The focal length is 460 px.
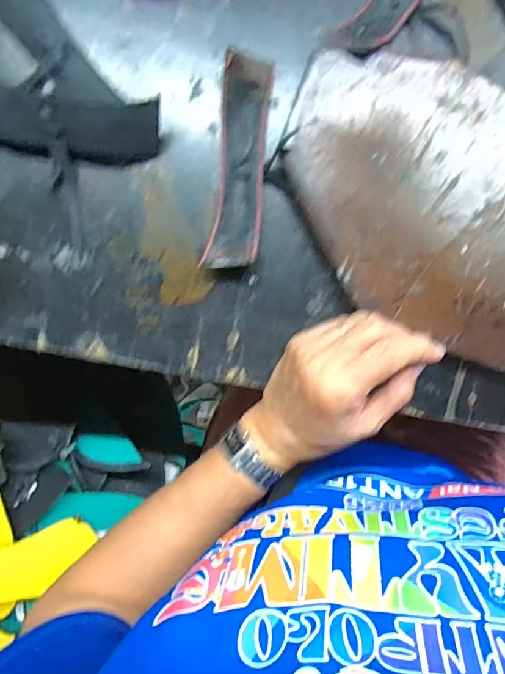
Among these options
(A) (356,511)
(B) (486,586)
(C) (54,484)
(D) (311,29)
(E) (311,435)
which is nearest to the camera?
(B) (486,586)

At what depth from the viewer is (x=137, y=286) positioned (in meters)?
0.341

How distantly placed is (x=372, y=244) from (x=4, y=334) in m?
0.261

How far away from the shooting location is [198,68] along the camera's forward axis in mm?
335

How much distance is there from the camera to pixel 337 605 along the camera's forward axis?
19.1cm

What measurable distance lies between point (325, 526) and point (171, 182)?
0.247m

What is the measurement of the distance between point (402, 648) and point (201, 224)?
0.282m

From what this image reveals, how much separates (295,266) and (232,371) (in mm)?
89

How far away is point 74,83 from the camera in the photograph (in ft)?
1.066

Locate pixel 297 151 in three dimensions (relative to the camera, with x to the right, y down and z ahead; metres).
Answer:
(0.031, -0.118, 0.318)

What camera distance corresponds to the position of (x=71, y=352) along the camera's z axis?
341mm

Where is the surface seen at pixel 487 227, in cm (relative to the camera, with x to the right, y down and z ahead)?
(16.6, -7.6, 32.0)

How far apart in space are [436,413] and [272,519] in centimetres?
16.4

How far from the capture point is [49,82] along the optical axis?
0.322 meters

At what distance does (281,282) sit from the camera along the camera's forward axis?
34.1 centimetres

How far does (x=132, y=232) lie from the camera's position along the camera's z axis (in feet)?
1.114

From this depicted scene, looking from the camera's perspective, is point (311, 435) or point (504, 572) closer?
point (504, 572)

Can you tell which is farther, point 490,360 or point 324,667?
point 490,360

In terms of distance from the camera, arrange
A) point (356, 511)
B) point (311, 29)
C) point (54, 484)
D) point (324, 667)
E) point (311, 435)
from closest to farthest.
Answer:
point (324, 667)
point (356, 511)
point (311, 435)
point (311, 29)
point (54, 484)

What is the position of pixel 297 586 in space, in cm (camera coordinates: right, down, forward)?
(2.2, 12.1, 20.6)

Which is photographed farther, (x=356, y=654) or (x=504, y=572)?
(x=504, y=572)

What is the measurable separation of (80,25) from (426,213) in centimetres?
24.9

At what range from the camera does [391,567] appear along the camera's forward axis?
0.211 meters
